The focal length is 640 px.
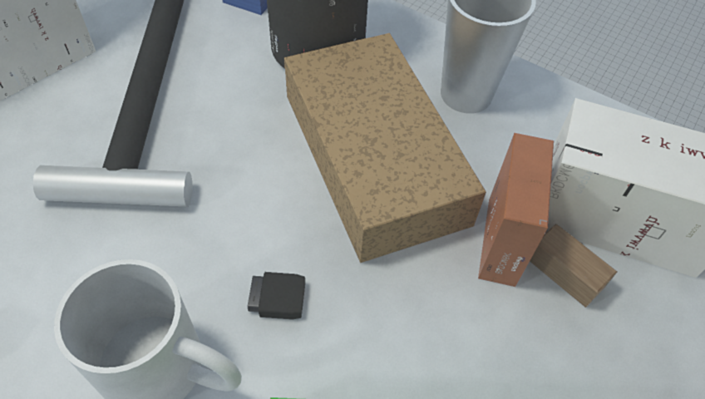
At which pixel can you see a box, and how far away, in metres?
(517, 209), 0.396 metres

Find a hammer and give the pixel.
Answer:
(128, 136)

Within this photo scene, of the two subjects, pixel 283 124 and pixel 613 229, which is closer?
pixel 613 229

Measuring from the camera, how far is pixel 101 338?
1.336ft

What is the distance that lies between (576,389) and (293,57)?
0.324 meters

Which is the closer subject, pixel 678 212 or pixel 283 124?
pixel 678 212

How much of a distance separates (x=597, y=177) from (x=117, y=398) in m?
0.330

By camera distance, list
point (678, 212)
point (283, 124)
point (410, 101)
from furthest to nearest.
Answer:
point (283, 124) → point (410, 101) → point (678, 212)

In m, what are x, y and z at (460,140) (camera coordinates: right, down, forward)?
(0.091, -0.049, 0.533)

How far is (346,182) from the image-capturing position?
446 millimetres

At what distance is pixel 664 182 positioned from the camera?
413 millimetres

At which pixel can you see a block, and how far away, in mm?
(572, 265), 440 mm

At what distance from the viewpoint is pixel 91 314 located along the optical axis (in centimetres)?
38.5

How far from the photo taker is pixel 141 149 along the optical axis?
499mm

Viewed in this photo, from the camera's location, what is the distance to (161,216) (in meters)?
0.480

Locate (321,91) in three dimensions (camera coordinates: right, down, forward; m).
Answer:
(-0.024, -0.085, 0.495)

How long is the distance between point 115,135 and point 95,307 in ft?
0.524

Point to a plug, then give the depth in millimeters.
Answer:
(277, 295), 434 millimeters

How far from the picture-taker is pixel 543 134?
541 mm

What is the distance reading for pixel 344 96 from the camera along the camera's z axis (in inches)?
19.40

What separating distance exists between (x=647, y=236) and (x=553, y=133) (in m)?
0.129
